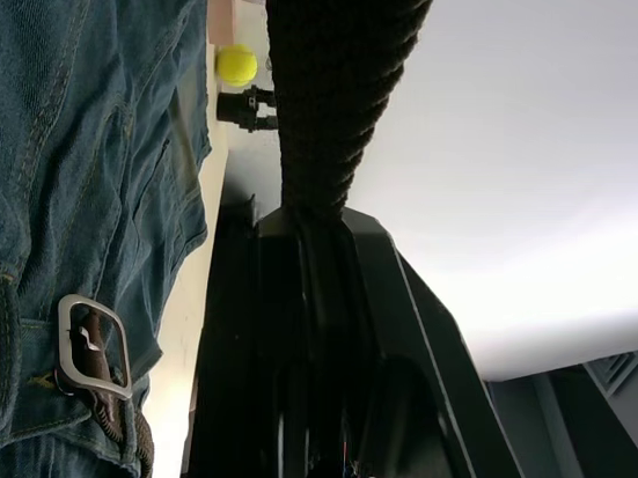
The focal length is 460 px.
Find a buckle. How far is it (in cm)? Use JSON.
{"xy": [74, 376], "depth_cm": 19.1}
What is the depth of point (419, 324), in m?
0.060
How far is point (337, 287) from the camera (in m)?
0.066
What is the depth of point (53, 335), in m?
0.189
